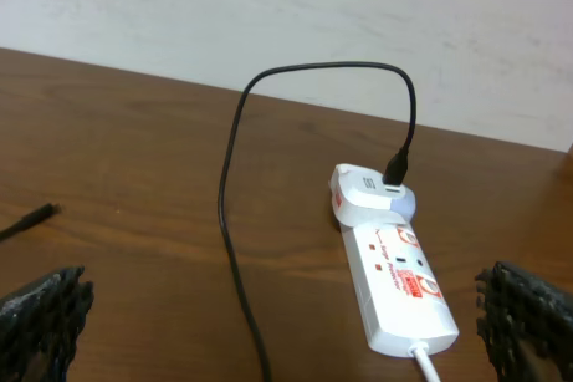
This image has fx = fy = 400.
To center the white adapter at (407, 317) on the tool axis, the gripper moves 9.2 centimetres right and 15.0 centimetres down.
